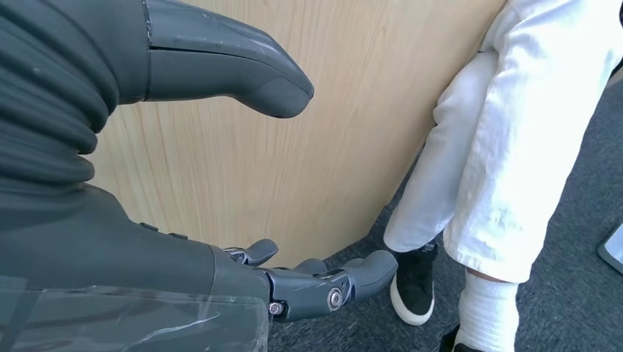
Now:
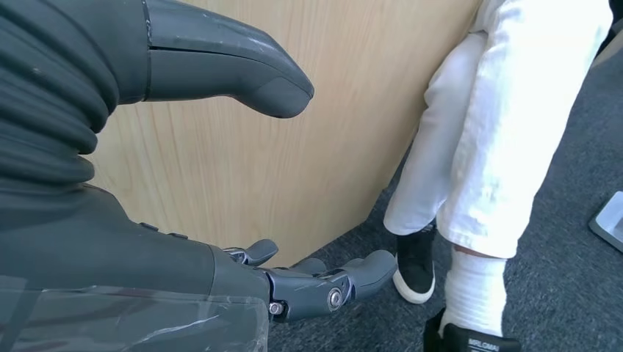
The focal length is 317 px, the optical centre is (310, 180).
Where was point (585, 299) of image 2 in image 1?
[592, 329]
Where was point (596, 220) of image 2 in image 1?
[605, 246]
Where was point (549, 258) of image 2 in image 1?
[554, 284]
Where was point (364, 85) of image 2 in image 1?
[367, 103]
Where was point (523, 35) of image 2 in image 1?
[536, 59]
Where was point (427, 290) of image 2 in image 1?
[425, 312]
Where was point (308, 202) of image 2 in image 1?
[305, 217]
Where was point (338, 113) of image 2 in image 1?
[339, 130]
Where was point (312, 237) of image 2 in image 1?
[310, 251]
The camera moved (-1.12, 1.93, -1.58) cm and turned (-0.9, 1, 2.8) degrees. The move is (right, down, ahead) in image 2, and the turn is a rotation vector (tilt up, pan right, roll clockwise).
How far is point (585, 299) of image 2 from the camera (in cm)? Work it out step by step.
In image 1: (592, 329)
Lens distortion: small
With the camera's turn undone = (592, 329) rotated by (0.9, -1, -2.8) degrees = (587, 307)
Disparity in y = 307 - 299 = 8 px, too small to triangulate
Depth: about 95.7 cm
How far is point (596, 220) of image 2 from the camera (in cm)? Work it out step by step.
In image 1: (605, 246)
Lens distortion: small
With the camera's turn undone = (605, 246) rotated by (0.9, -1, -2.8) degrees = (597, 226)
Disparity in y = 226 - 220 = 6 px, too small to triangulate
Depth: about 112.7 cm
